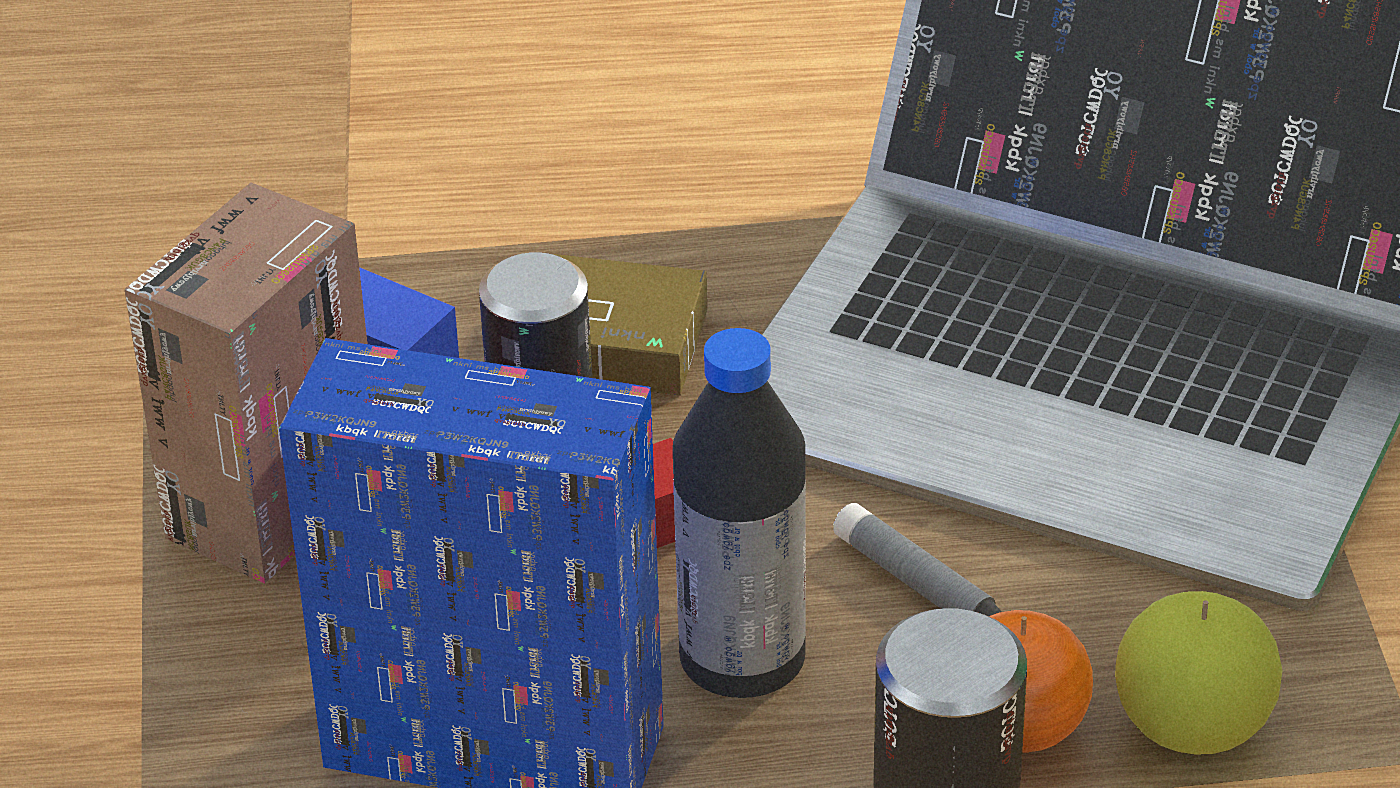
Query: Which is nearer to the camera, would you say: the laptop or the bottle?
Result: The bottle is the nearer one.
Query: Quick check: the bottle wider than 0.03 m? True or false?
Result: True
